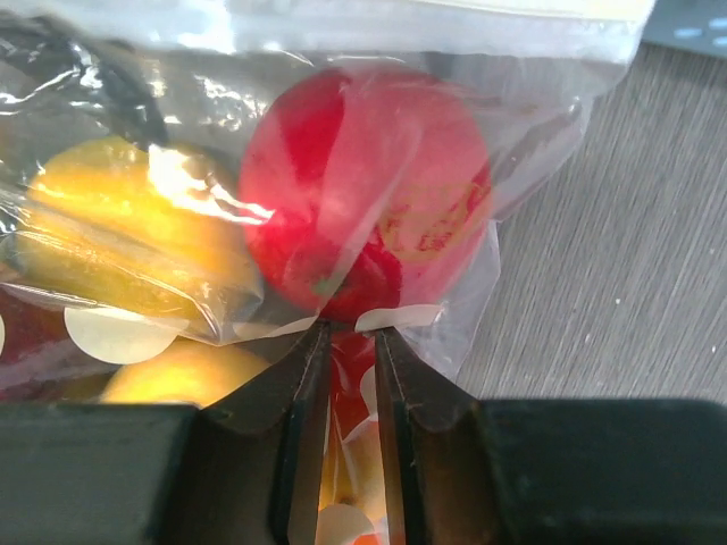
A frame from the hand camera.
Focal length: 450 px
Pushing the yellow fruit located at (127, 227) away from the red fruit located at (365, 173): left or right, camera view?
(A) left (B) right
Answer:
A
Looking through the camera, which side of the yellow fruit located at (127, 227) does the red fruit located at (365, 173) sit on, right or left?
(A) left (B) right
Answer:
B
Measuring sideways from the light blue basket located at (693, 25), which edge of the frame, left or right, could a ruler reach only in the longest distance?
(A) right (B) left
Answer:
B
